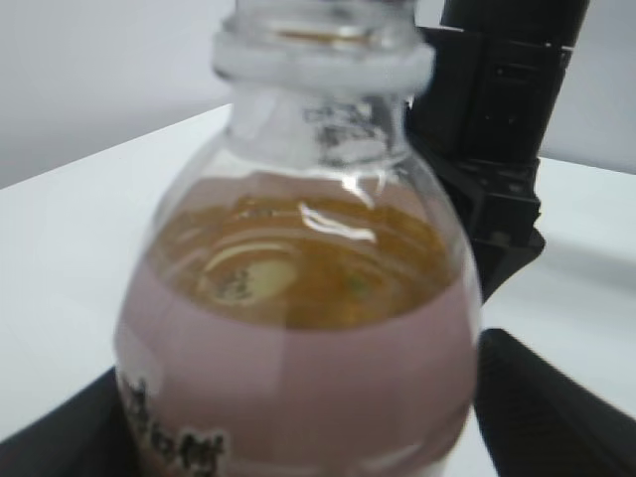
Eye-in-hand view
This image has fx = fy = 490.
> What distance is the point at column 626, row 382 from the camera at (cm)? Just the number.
29.0
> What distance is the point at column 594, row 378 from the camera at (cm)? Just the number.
29.2
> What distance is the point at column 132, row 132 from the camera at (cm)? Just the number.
70.3
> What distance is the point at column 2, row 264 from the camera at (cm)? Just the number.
37.0
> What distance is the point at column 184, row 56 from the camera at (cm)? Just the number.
73.6
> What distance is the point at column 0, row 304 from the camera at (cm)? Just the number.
33.0
